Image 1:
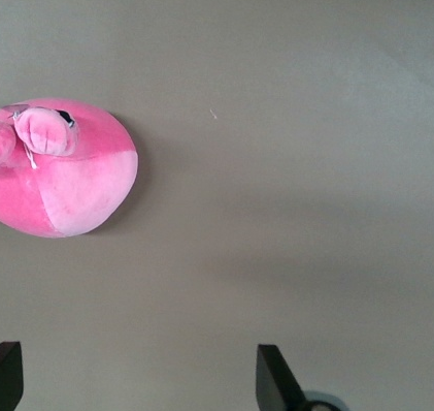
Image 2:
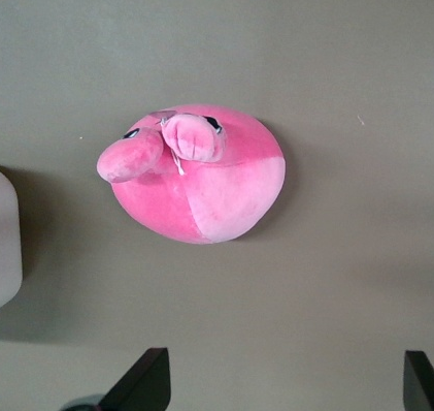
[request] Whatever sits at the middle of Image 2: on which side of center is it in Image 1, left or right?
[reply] left
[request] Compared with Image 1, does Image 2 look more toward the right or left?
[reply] left
